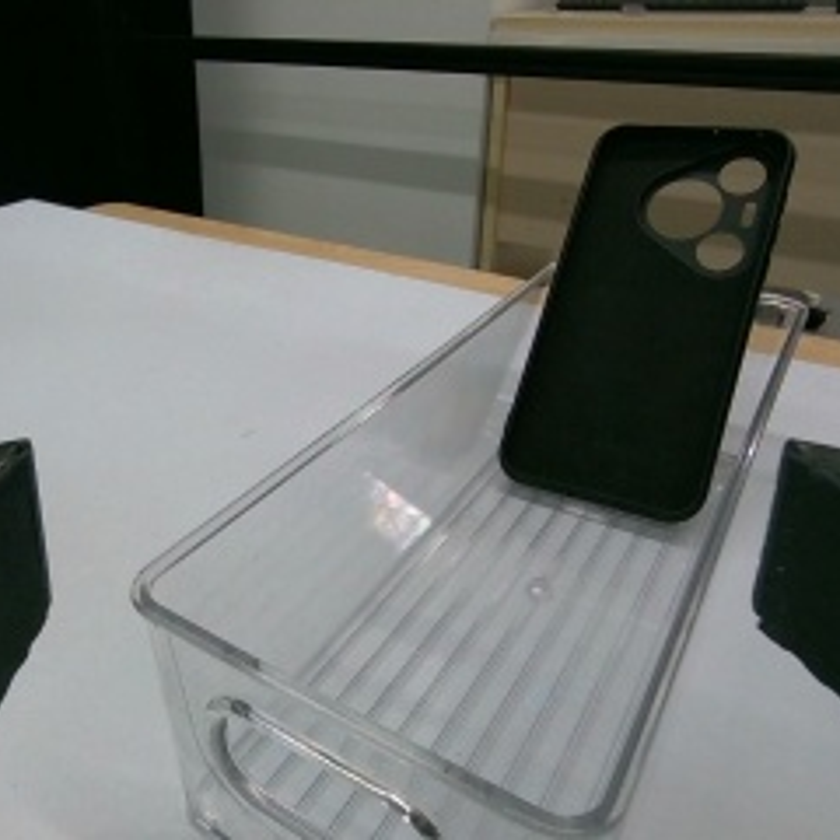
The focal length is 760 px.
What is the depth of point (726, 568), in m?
0.262
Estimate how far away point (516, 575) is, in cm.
26.2
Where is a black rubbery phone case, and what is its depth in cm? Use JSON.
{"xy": [617, 418], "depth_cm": 29.6}
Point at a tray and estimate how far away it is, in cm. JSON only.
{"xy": [421, 621], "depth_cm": 24.3}
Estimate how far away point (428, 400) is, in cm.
24.9
